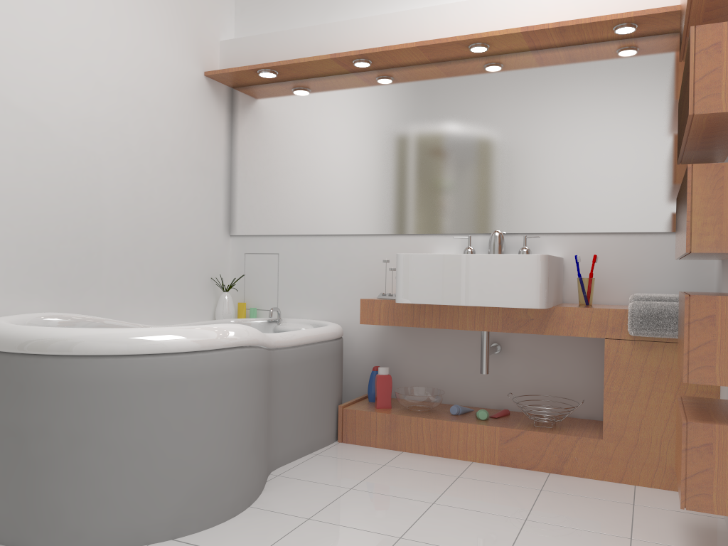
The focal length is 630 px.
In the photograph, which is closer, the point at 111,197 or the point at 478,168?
the point at 111,197

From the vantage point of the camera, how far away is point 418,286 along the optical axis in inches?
107

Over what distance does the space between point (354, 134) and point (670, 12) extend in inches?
62.9

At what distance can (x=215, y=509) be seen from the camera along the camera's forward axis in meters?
2.06

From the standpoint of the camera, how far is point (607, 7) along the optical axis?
2.80 meters

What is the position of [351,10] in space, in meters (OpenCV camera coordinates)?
(-0.07, -1.45, 3.47)

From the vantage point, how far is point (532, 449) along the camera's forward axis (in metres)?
2.71

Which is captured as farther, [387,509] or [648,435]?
[648,435]

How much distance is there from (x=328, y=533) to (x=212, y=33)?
2825 millimetres

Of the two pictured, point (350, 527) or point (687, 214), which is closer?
point (687, 214)

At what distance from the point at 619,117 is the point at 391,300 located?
134cm

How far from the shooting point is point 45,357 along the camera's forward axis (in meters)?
1.86

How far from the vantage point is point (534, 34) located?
9.34 ft

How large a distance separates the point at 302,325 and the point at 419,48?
5.10 ft

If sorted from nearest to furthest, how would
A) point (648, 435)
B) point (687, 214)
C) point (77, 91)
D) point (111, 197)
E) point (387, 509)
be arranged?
point (687, 214) → point (387, 509) → point (648, 435) → point (77, 91) → point (111, 197)

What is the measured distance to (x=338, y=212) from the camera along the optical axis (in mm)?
3489

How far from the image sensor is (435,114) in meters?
3.26

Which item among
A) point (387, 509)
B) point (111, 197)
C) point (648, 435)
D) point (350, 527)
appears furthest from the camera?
point (111, 197)

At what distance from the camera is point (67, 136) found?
107 inches

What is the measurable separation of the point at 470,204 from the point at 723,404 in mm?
1541

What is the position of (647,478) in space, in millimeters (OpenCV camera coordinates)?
(1133, 823, 2522)

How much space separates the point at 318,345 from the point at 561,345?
1.16 metres

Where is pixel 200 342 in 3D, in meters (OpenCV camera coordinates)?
(-0.52, 0.22, 2.01)
